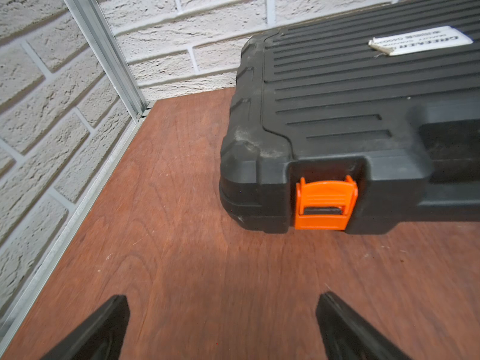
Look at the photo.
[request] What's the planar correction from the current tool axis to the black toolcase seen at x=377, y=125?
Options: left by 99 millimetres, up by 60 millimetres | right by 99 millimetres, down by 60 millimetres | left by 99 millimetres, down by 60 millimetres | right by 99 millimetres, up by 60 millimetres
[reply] right by 99 millimetres, up by 60 millimetres
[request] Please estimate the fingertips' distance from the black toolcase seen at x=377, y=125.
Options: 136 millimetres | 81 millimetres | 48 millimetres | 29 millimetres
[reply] 136 millimetres
